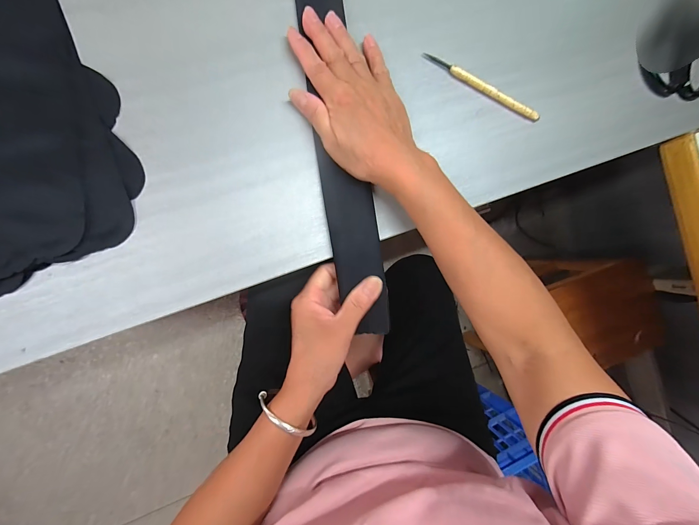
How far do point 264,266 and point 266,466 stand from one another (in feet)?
0.627

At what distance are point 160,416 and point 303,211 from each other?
100.2 centimetres

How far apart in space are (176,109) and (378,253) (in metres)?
0.242

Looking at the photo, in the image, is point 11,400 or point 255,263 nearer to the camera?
point 255,263

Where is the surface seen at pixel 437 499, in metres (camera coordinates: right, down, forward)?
(0.071, 0.191, 0.245)

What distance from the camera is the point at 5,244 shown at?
0.836 feet

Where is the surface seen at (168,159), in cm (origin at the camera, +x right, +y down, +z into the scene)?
(-17.5, -9.9, 29.5)

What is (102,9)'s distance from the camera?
28.0cm

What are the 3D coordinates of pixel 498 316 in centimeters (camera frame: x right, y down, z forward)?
(13.6, 5.0, 27.9)

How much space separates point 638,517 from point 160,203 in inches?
16.46

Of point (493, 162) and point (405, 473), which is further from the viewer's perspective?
point (493, 162)

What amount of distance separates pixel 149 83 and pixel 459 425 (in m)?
0.582

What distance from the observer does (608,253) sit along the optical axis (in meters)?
1.051

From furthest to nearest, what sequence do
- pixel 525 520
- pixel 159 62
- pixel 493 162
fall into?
pixel 493 162 > pixel 159 62 > pixel 525 520

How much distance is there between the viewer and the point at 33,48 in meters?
0.262

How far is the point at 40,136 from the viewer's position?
257mm

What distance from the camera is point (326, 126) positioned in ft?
0.933

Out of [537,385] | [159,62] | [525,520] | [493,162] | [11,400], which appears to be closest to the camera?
[525,520]

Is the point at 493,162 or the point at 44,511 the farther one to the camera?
the point at 44,511

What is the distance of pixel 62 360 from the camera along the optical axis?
2.973 ft

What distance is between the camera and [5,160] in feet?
0.816

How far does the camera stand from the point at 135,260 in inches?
11.18

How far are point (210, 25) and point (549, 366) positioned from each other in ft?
1.455
